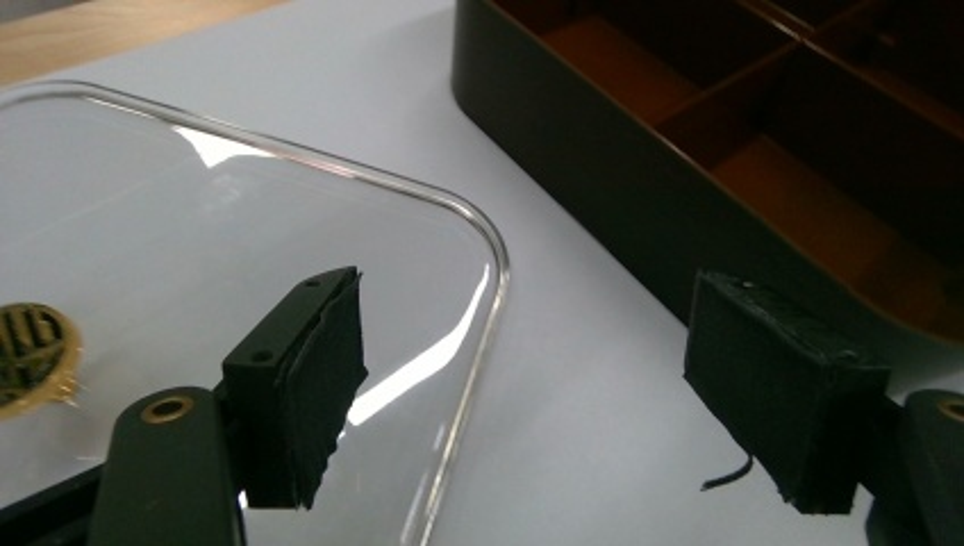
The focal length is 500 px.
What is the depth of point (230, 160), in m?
0.220
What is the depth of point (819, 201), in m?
0.242
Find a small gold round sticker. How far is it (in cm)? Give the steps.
Location: (35, 351)
Edges: (40, 305), (40, 403)
Apparent size = 403 - 305 = 98 px
Real size ~ 2.7 cm
Depth = focal length * real size / apparent size = 500 * 2.7 / 98 = 13.8 cm
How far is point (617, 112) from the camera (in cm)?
17.2
